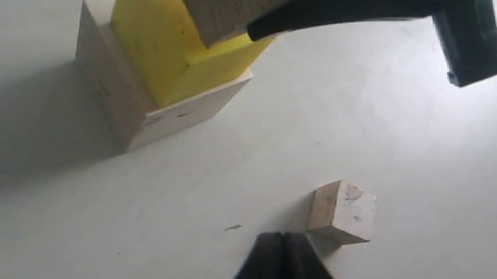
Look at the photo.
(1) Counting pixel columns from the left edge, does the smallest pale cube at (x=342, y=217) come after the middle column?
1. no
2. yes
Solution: 2
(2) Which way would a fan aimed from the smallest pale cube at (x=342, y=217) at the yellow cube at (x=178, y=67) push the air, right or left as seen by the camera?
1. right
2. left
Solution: 2
